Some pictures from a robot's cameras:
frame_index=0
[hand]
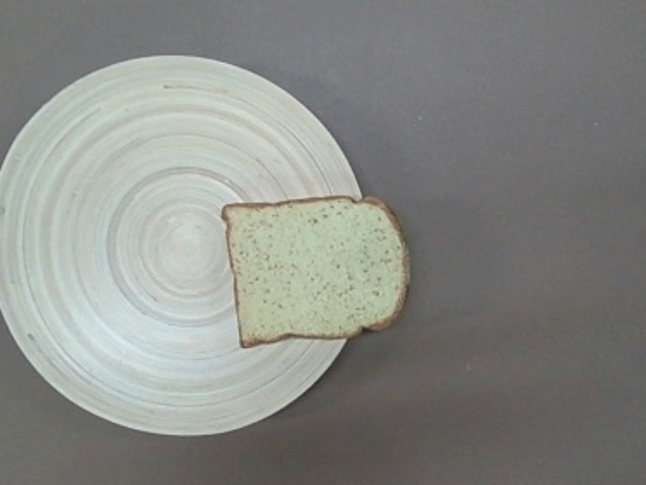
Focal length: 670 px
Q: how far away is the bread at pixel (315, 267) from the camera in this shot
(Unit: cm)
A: 52.1 centimeters.
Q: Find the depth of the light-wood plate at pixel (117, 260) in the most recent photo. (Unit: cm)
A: 56.1 centimeters.
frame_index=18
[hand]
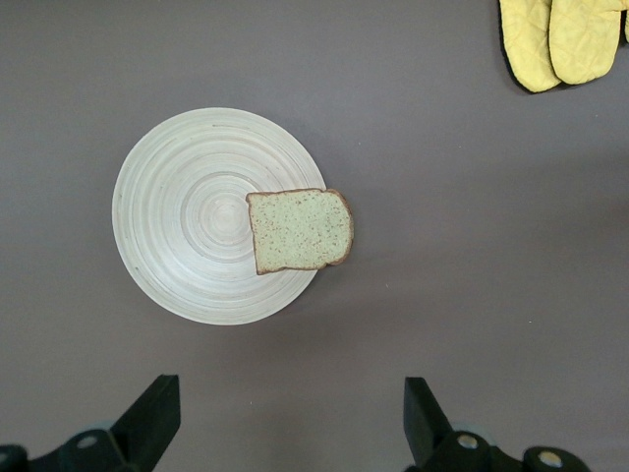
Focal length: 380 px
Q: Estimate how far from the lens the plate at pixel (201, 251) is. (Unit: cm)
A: 55.6 centimeters.
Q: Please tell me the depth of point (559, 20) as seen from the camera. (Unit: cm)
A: 50.3 centimeters.
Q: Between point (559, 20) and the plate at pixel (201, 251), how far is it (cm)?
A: 58.2 centimeters.
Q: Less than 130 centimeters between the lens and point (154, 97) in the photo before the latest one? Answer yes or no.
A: Yes.
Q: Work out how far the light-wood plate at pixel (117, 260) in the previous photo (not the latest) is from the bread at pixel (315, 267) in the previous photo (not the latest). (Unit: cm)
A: 17.0 centimeters.
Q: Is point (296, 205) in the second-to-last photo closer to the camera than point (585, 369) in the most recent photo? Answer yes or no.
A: Yes.
